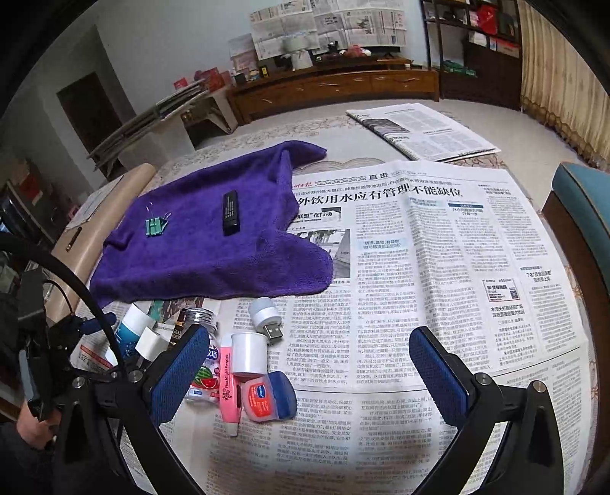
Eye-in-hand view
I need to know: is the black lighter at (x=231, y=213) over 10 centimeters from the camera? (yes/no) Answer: yes
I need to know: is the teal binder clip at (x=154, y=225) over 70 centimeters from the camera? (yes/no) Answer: no
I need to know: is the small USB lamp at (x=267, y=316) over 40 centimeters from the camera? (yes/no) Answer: no
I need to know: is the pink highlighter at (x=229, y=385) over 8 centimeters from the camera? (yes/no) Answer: yes
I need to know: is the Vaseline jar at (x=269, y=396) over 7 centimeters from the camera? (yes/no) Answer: yes
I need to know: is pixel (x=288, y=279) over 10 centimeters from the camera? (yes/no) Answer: yes
